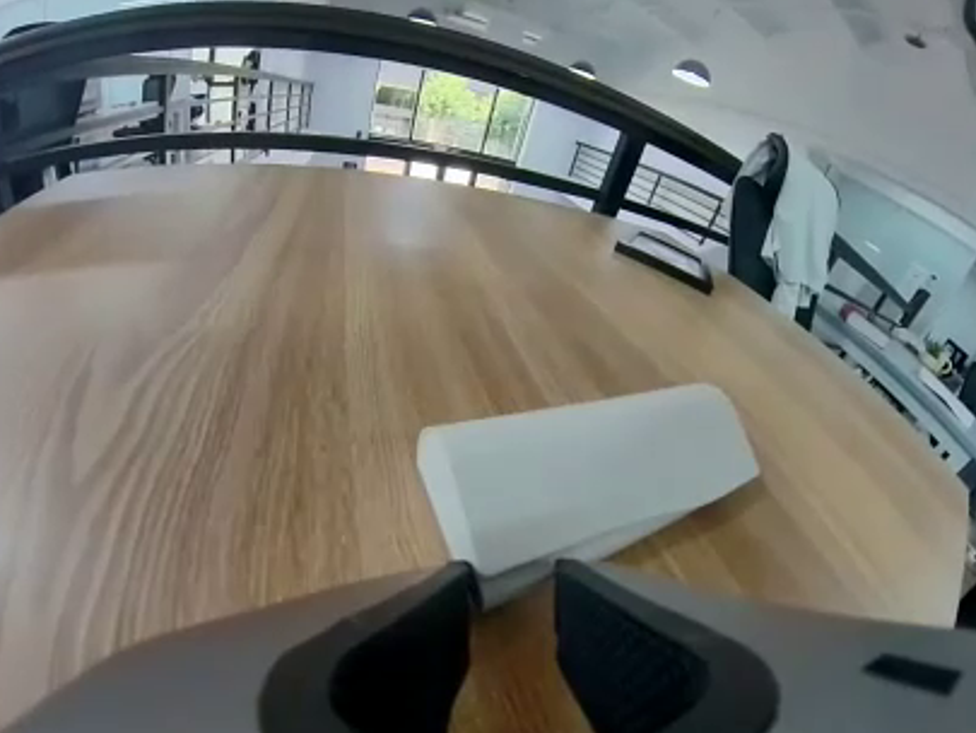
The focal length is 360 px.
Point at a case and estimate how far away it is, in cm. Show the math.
Pixel: (591, 464)
Edge pixels: (560, 409), (621, 548)
Size in pixels = sqrt((621 - 560)**2 + (548 - 409)**2) = 152 px
Actual size ~ 6.0 cm
Distance from the camera = focal length * actual size / size in pixels = 360 * 6.0 / 152 = 14.2 cm
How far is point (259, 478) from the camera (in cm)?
11.9
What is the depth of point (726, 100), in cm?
378.5
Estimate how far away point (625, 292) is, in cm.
37.0
